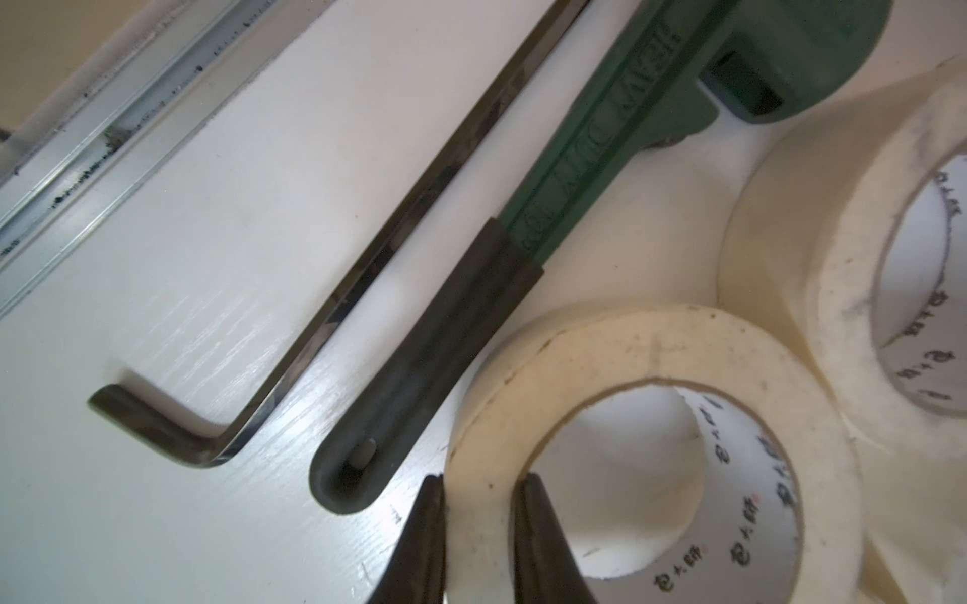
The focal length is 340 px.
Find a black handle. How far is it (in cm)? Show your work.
Location: (364, 449)
Edges: (322, 505), (518, 244)
Span in pixels = sqrt((518 - 322)^2 + (505 - 244)^2) = 326 px
Actual span: about 10.4 cm
Depth = focal length * actual span / span in pixels = 340 * 10.4 / 326 = 10.8 cm
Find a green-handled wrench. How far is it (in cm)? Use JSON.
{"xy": [770, 53], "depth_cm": 9.3}
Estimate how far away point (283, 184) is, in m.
0.107
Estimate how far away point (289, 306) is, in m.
0.114
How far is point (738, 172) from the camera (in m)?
0.119
